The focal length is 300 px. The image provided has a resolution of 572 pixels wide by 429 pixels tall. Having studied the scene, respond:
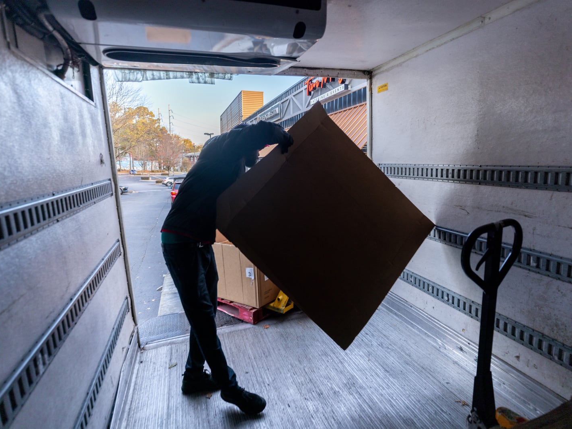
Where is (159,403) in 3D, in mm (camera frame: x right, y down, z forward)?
(-828, 1244, 1995)

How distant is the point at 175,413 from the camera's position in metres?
1.91

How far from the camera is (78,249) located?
1466mm

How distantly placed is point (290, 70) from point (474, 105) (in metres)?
1.58

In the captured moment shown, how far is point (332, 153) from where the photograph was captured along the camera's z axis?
4.49 ft

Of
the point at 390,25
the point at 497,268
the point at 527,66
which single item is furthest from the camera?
the point at 390,25

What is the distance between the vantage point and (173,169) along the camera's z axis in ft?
106

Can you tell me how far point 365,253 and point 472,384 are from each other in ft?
5.04

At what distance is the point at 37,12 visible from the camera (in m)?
1.16

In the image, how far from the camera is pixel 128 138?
20.0 m

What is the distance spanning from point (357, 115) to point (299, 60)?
8.84 ft

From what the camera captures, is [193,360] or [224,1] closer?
[224,1]

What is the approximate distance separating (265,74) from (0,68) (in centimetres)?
155

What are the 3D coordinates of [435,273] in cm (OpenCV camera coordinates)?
(124, 49, 245)

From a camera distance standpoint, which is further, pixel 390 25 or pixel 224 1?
pixel 390 25

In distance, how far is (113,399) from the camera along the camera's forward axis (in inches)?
72.1

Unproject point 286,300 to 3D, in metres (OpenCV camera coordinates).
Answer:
(0.00, 0.86, 3.01)

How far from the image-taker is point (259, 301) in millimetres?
2911

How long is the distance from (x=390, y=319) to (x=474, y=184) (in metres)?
1.49

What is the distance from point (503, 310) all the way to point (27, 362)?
236 cm

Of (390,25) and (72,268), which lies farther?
(390,25)

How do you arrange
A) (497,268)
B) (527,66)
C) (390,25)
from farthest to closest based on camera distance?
1. (390,25)
2. (527,66)
3. (497,268)

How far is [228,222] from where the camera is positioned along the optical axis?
3.80 ft
